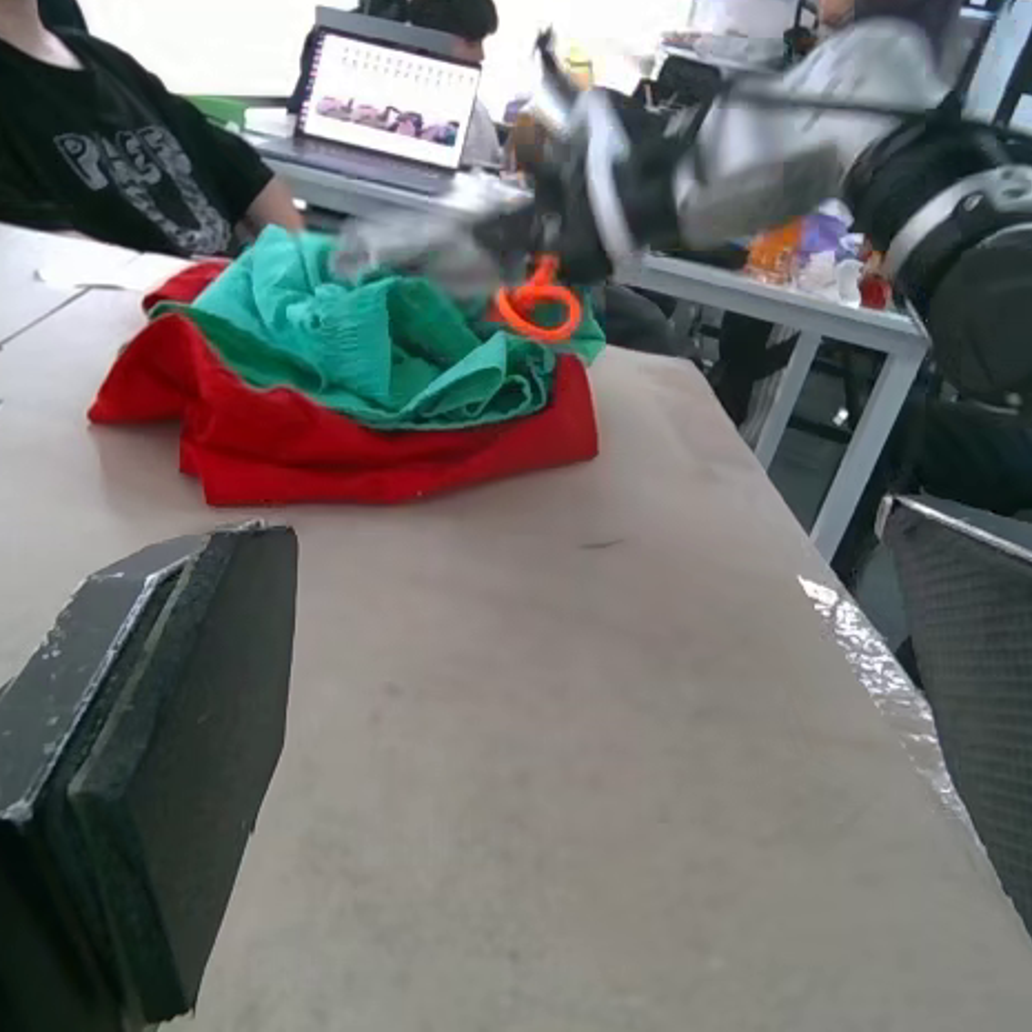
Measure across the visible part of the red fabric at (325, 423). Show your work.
Actual span ≈ 22.8 cm
Endpoints: (95, 399), (596, 452)
Span in pixels = sqrt((596 - 95)^2 + (452 - 399)^2) = 504 px
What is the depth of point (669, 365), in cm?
62.4
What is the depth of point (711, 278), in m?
1.174
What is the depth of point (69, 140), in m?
0.868
